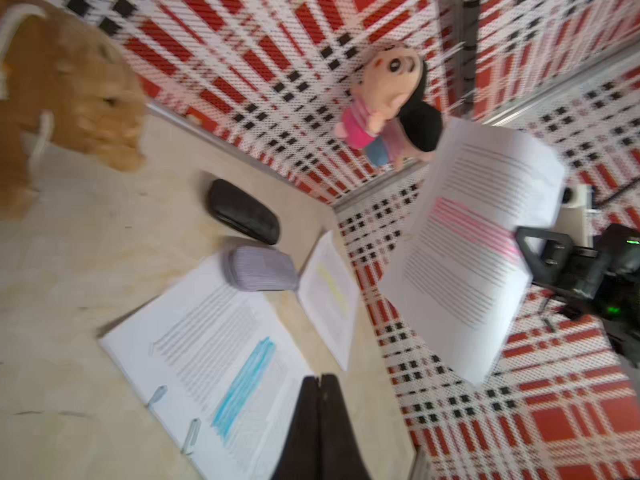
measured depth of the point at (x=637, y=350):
36 cm
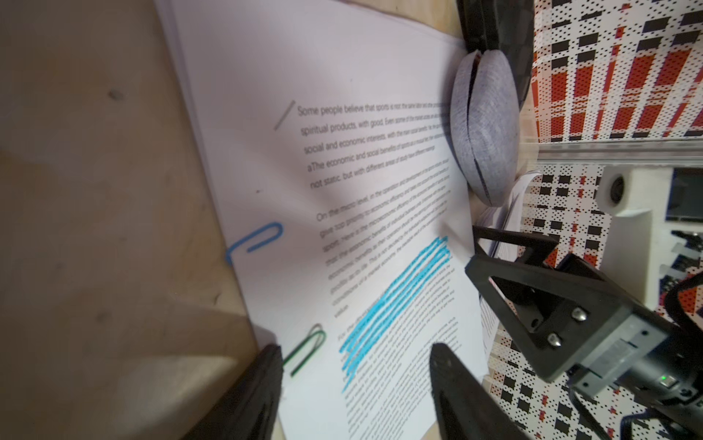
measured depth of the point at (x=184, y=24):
6 cm
